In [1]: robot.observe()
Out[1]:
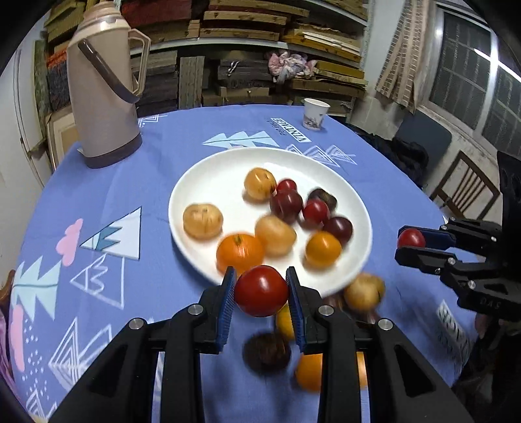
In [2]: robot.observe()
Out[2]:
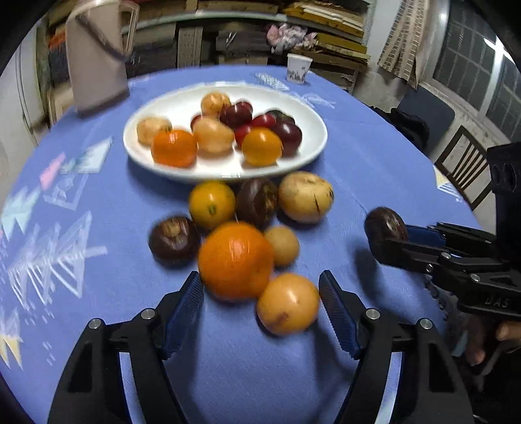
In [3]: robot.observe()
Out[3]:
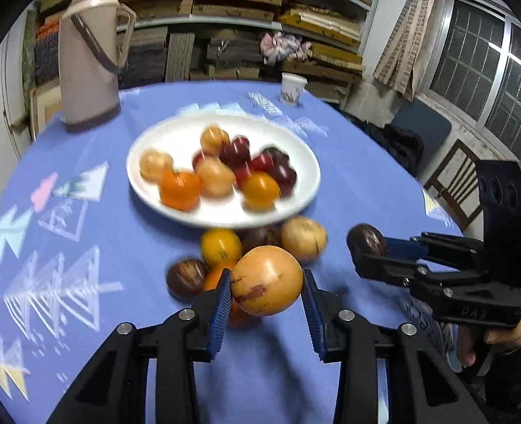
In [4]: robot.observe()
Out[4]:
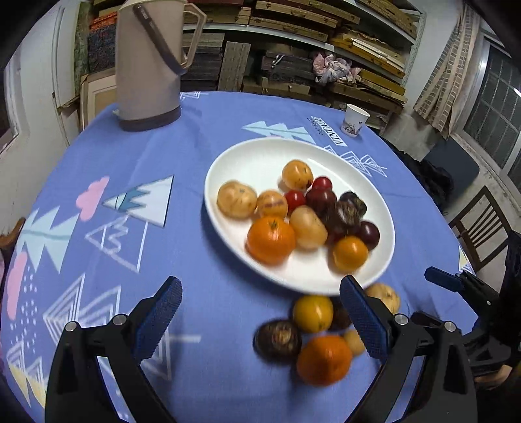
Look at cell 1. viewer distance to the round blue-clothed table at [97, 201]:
0.252 m
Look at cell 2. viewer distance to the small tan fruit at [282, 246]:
0.133 m
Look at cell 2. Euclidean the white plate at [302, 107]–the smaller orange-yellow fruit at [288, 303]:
0.277 m
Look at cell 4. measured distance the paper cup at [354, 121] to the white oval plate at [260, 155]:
0.355 m
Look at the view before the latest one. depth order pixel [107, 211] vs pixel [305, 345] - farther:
pixel [107, 211]
